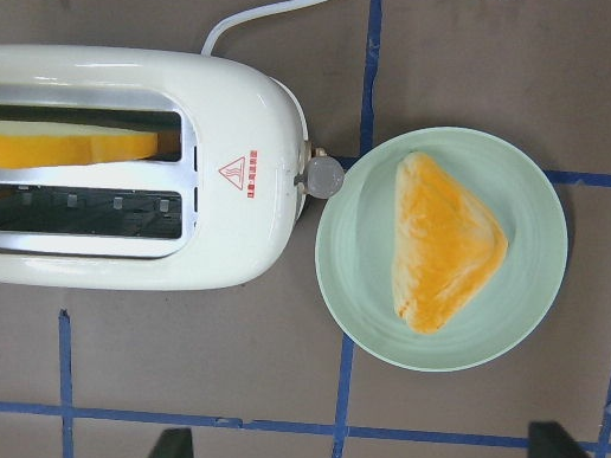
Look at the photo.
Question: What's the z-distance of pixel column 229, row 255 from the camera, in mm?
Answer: The depth is 297 mm.

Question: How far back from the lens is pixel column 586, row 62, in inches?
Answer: Close to 16.6 in.

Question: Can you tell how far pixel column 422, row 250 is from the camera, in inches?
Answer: Maybe 15.9 in.

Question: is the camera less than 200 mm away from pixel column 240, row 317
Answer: nope

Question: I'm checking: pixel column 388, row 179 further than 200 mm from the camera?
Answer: yep

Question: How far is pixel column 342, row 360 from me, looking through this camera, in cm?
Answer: Around 47.3 cm.

